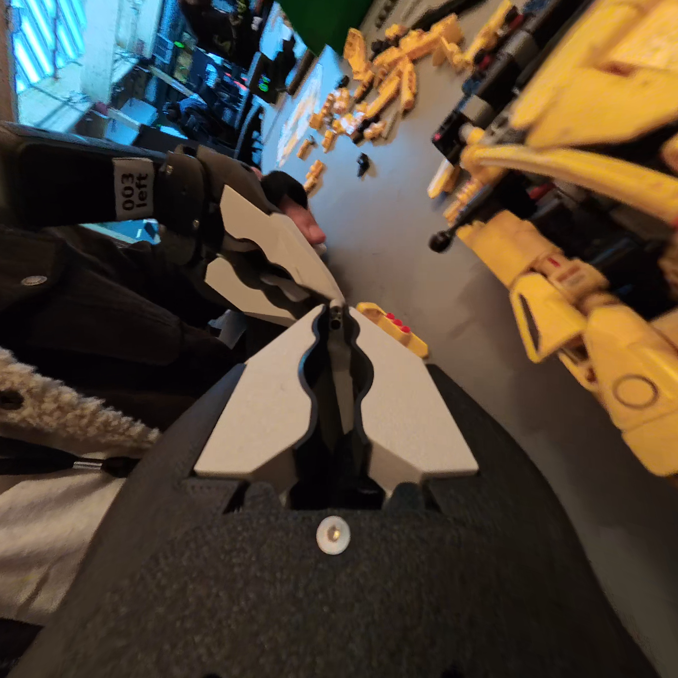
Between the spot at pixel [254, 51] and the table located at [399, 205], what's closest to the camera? table located at [399, 205]
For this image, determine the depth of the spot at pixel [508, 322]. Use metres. 0.12
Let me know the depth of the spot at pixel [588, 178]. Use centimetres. 5
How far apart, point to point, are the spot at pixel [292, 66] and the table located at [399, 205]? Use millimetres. 590
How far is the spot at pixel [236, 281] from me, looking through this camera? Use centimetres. 19
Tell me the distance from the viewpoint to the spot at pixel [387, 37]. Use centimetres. 27
